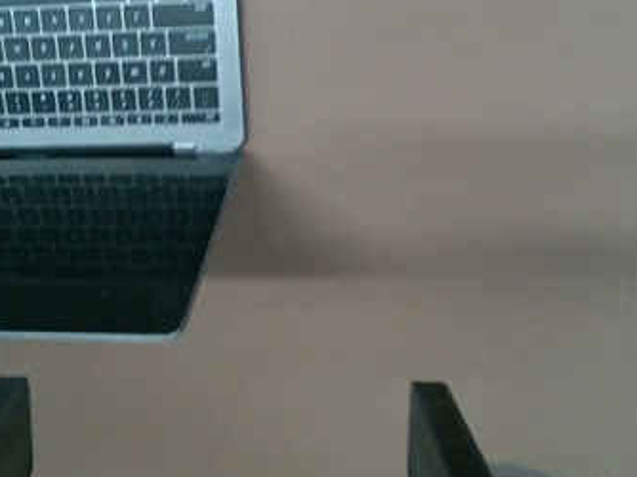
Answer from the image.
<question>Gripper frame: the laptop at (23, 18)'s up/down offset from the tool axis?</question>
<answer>The gripper's vertical error to the laptop at (23, 18), expressed in its own frame, is 100mm up.</answer>
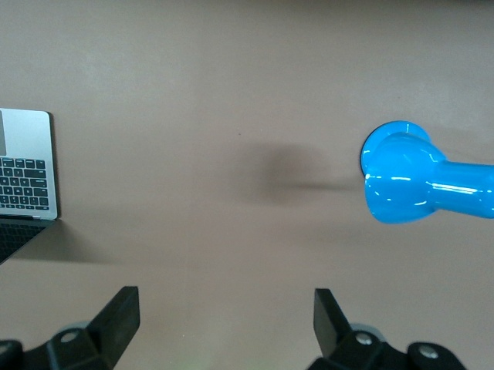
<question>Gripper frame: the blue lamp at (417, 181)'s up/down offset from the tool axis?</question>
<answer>The gripper's vertical error to the blue lamp at (417, 181), expressed in its own frame, is 45mm up.</answer>
